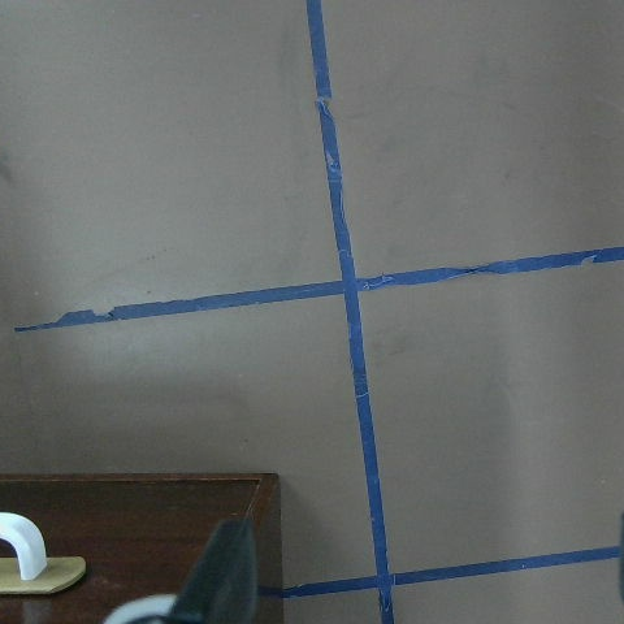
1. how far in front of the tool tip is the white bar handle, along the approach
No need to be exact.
0.14m more.
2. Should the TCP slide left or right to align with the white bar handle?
Going by the photo, left.
